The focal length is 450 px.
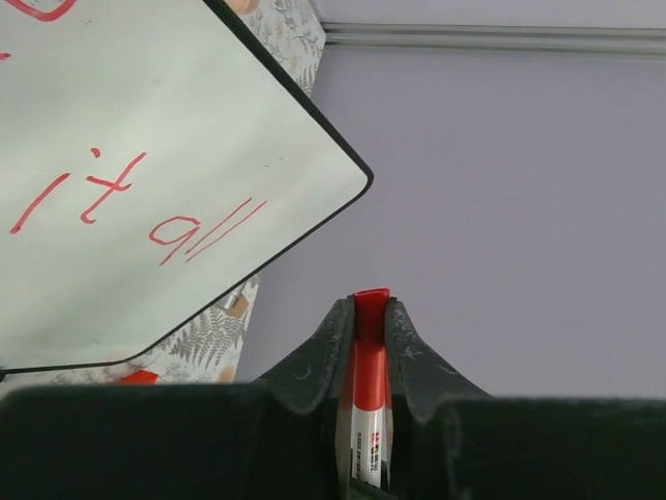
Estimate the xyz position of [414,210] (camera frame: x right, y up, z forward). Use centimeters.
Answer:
(12.8, 6.0, 68.8)

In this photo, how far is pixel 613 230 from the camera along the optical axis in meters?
0.582

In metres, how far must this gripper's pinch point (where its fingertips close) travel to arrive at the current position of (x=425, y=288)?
0.526

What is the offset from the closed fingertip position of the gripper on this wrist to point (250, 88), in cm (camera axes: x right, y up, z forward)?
(-5.2, 10.0, 7.6)

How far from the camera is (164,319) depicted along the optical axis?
0.409m

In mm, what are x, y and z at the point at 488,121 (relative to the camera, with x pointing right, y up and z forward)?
(242, 199, 675)

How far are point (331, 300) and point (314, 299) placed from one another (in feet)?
0.092

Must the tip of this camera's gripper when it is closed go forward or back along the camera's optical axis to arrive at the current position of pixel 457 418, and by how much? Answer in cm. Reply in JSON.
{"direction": "back", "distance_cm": 11.3}

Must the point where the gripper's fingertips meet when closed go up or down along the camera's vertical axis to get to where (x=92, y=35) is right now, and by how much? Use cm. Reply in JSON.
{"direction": "up", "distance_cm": 9.7}

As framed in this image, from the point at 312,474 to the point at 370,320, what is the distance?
0.079 meters

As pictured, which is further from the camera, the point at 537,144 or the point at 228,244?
the point at 537,144

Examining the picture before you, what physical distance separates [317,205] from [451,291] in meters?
0.350

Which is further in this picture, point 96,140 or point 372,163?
point 372,163

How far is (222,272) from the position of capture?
0.381 metres

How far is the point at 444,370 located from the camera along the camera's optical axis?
87mm

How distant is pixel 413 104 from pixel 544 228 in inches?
11.42

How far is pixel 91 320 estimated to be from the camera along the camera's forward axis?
34.7cm

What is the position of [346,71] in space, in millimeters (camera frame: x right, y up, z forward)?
(24, 311, 784)

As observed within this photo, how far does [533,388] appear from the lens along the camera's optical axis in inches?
22.80

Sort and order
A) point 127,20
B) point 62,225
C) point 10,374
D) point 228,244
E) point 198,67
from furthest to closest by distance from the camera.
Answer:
1. point 10,374
2. point 228,244
3. point 62,225
4. point 198,67
5. point 127,20

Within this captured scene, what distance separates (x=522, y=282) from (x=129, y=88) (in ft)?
1.831

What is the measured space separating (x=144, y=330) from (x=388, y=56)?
59.5 cm

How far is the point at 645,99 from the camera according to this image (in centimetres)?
59.9

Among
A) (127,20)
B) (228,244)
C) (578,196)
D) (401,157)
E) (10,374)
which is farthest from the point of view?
(401,157)

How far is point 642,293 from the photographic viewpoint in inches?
21.80

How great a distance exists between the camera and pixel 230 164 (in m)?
0.267
